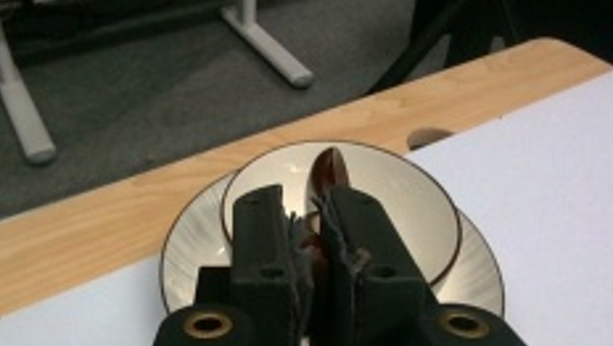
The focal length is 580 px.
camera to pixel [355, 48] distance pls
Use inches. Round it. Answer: 74 in
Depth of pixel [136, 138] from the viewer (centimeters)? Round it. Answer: 146 cm
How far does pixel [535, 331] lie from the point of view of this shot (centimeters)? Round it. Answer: 33 cm
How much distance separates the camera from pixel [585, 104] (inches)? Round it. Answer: 20 in
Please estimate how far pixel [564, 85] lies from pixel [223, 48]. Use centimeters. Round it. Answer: 139 cm
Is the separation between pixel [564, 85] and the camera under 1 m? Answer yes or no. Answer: Yes
